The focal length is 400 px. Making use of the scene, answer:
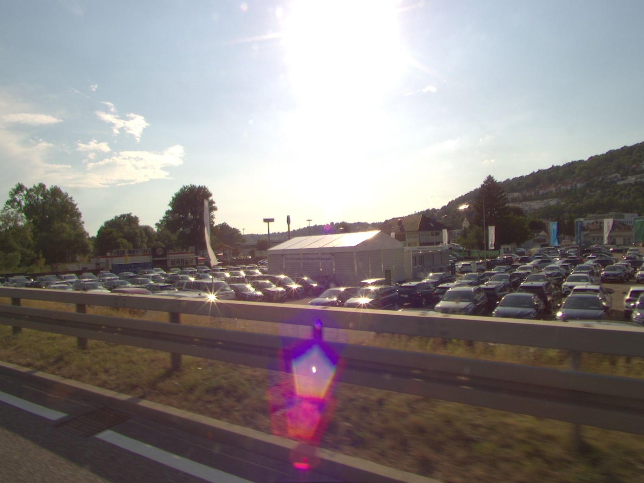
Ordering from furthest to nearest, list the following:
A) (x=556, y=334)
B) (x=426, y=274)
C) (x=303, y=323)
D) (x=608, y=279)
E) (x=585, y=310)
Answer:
(x=426, y=274) > (x=608, y=279) > (x=303, y=323) > (x=585, y=310) > (x=556, y=334)

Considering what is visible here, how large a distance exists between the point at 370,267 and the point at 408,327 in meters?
24.7

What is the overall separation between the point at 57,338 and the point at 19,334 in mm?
972

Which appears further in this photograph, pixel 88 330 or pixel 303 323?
pixel 303 323

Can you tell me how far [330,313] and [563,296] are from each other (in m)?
19.0

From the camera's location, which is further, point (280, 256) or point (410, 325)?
point (280, 256)

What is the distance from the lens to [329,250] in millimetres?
39016

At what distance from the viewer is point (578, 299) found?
17289 mm

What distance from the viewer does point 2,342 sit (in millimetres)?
6237

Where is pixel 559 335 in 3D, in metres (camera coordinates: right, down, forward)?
(6.56, 2.48, 10.90)

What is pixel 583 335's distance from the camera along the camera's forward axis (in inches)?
422

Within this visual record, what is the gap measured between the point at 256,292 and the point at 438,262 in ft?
108

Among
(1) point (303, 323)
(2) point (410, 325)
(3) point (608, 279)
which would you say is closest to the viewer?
(2) point (410, 325)

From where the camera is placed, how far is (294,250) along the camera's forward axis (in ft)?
137

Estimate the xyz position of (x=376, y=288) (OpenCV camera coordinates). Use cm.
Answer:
(325, 268, 2346)

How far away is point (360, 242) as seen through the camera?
38.6 meters

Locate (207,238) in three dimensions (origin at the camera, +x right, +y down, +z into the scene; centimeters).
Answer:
(-698, -20, 2408)

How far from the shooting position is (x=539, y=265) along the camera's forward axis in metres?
56.2

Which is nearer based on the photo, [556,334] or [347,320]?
[556,334]

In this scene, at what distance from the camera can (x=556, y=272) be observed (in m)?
40.7

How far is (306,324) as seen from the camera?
834 inches

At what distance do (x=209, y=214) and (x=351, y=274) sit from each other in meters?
16.3

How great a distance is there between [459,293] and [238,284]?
70.0 ft
